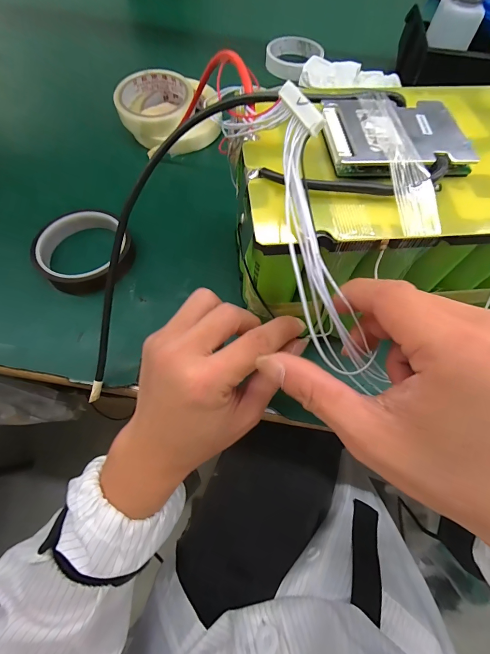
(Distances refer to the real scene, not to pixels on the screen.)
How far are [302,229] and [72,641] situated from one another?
292mm

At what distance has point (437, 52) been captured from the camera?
38.2 cm

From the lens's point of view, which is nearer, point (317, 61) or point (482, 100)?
point (482, 100)

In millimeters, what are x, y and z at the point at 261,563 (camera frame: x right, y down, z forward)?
(17, 244, 332)

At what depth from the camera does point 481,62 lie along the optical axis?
0.382m

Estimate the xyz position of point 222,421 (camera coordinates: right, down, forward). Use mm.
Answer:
(-13, 53, 179)

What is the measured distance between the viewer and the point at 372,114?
0.604 feet

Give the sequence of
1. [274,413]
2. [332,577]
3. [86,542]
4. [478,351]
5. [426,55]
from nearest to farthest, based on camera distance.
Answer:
[478,351], [86,542], [274,413], [332,577], [426,55]

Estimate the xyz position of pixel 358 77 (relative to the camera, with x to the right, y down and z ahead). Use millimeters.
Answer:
(166, -365, 439)

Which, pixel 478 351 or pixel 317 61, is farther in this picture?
pixel 317 61

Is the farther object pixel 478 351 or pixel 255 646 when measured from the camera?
pixel 255 646

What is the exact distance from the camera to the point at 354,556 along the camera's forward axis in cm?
34.2

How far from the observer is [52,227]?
0.314 m

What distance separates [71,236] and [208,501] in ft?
1.117

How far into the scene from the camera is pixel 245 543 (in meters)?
0.342

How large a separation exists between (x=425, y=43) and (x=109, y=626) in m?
0.696

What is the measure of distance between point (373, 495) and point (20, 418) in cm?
56.3

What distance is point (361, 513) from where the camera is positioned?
14.92 inches

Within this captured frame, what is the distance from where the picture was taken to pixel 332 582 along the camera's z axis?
32.1cm

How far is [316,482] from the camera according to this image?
0.361m

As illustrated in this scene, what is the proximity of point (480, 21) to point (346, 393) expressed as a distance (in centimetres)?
52.0

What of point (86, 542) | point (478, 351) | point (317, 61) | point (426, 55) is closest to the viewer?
point (478, 351)

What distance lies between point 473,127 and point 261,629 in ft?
1.397
